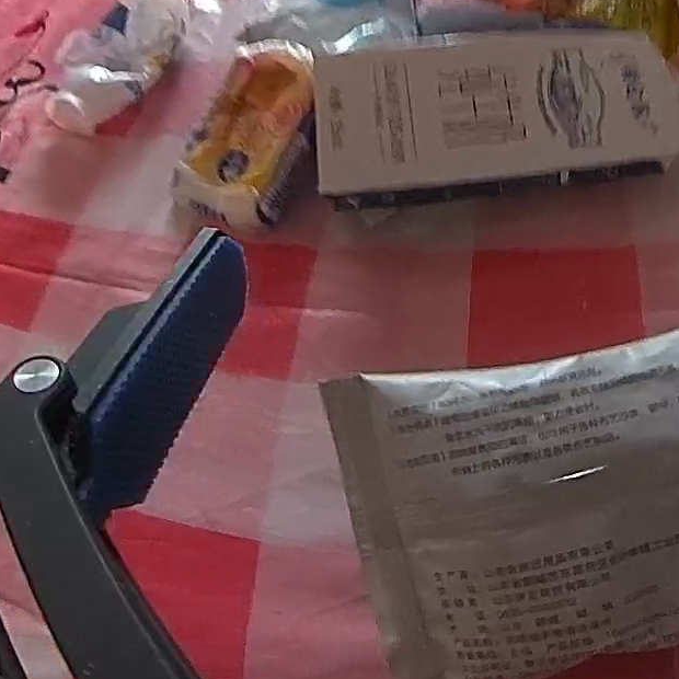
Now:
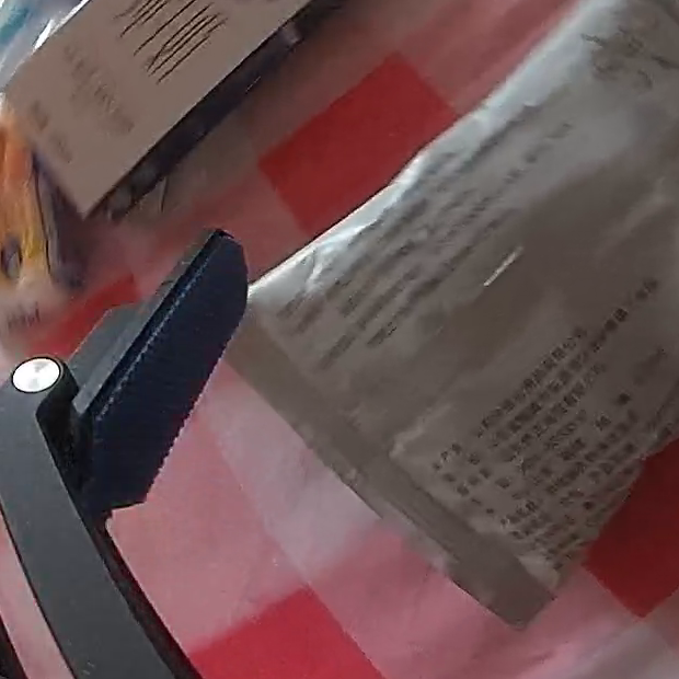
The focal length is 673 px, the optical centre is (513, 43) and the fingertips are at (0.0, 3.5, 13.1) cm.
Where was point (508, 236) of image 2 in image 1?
[602, 454]
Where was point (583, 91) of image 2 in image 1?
out of view
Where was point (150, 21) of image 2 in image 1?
[467, 96]
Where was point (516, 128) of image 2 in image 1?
[654, 378]
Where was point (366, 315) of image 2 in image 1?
[462, 450]
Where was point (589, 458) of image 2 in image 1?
[555, 633]
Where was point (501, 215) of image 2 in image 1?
[606, 436]
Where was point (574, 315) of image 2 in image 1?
[612, 531]
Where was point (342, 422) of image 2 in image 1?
[388, 511]
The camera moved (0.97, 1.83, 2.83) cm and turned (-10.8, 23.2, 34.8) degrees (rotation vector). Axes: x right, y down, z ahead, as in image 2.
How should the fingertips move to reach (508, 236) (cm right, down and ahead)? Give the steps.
In image 1: (602, 454)
Lens distortion: too large to triangulate
Depth ≈ 12.5 cm
Right of the camera = (x - centre x) * depth / focal length = (508 - 513) * 12.5 / 673 = -0.1 cm
Down from the camera = (y - centre y) * depth / focal length = (236 - 43) * 12.5 / 673 = 3.6 cm
From the fingertips = (right, down, depth) - fingertips = (-0.1, 3.6, 12.5) - (0.0, 3.5, 13.1) = (-0.1, 0.1, -0.6) cm
Between the fingers? yes
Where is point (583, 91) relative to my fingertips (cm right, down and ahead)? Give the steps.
In image 1: out of view, so can't triangulate
Depth ≈ 14.0 cm
Right of the camera = (x - centre x) * depth / focal length = (583 - 513) * 14.0 / 673 = 1.5 cm
Down from the camera = (y - centre y) * depth / focal length = (91 - 43) * 14.0 / 673 = 1.0 cm
From the fingertips = (right, down, depth) - fingertips = (1.5, 1.0, 14.0) - (0.0, 3.5, 13.1) = (1.5, -2.5, 0.9) cm
Between the fingers? no
